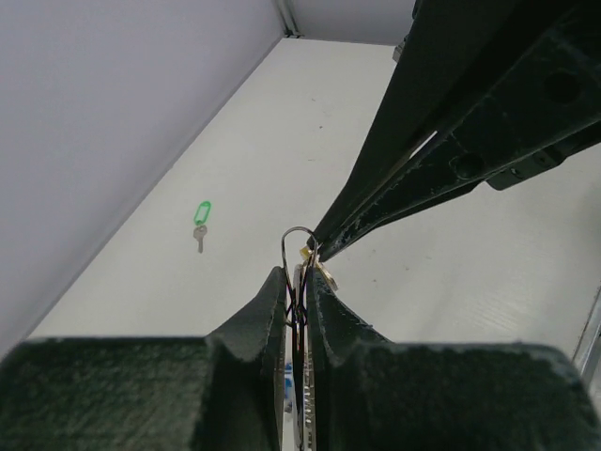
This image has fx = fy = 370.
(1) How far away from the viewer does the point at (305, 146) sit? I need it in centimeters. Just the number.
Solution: 63.8
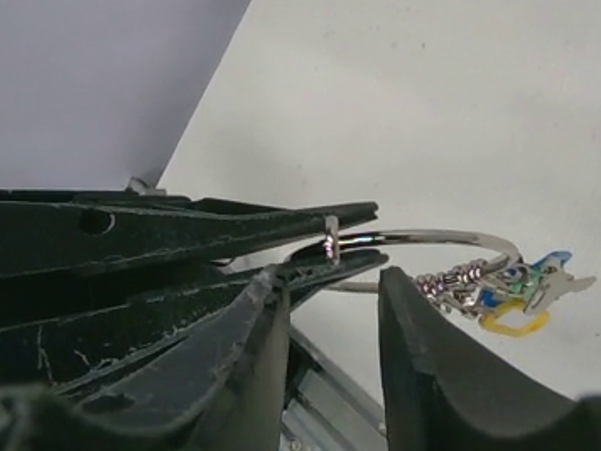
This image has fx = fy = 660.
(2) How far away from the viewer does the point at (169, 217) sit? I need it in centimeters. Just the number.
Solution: 18.9
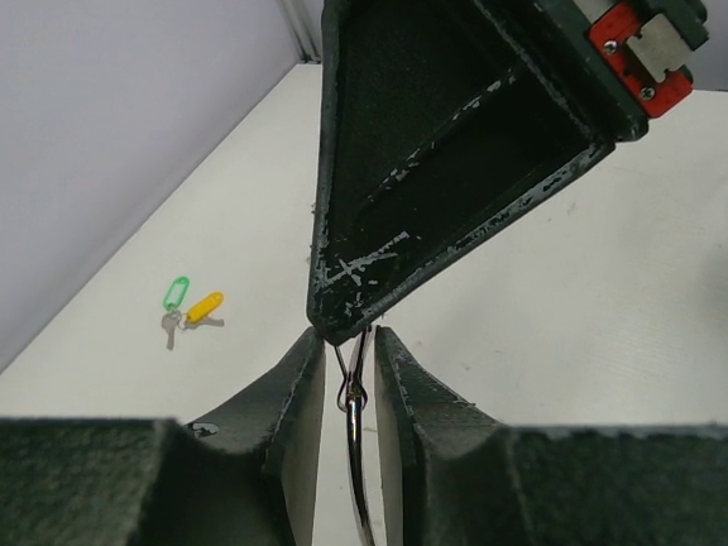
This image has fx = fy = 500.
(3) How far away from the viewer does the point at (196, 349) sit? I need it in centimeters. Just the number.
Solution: 53.3
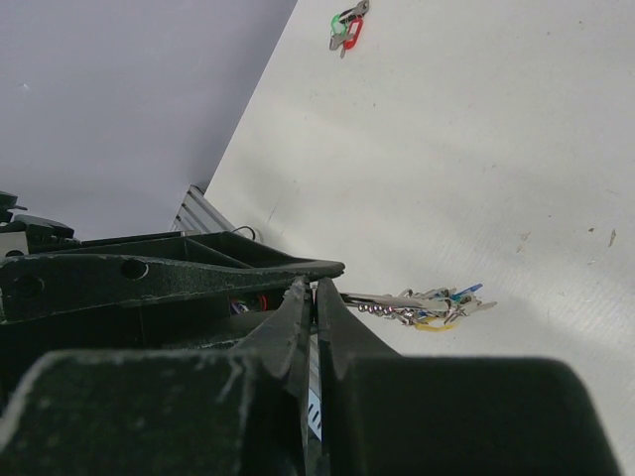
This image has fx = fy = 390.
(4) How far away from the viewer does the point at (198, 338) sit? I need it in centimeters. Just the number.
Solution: 16.1
